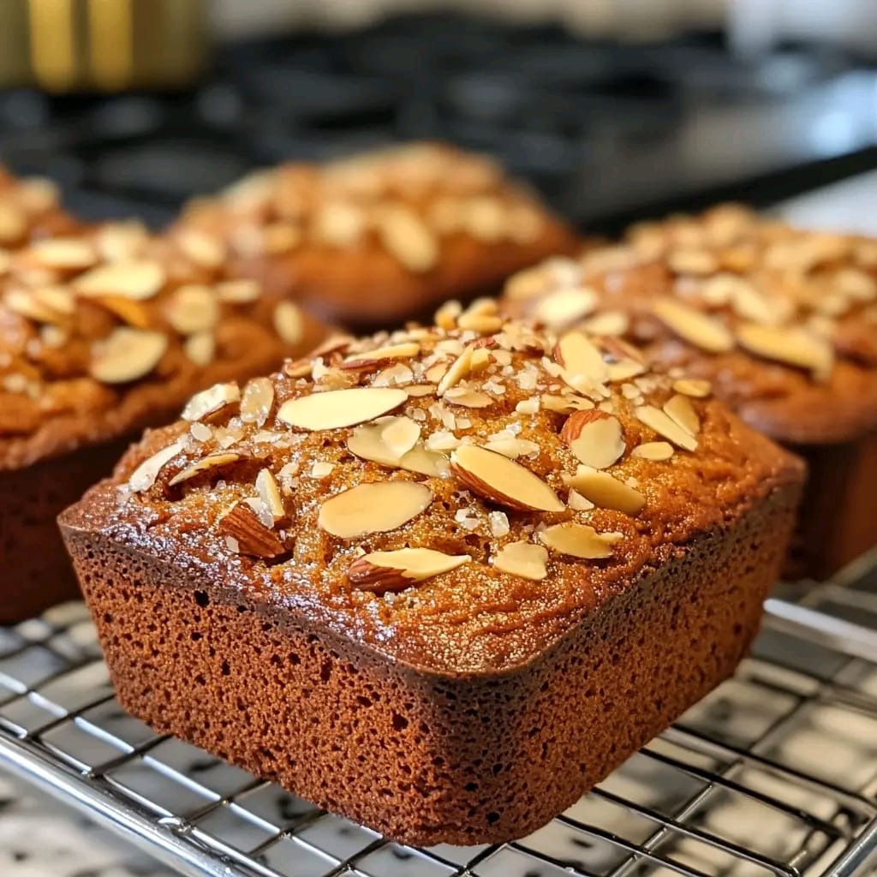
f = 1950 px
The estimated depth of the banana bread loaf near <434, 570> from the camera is 11.0 inches.
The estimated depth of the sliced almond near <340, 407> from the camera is 11.9 inches.
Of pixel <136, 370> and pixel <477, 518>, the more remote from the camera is pixel <136, 370>.
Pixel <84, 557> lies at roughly 12.1 inches from the camera.
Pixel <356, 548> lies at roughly 11.2 inches from the camera.
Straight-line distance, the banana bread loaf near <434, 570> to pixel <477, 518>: 0.5 inches.
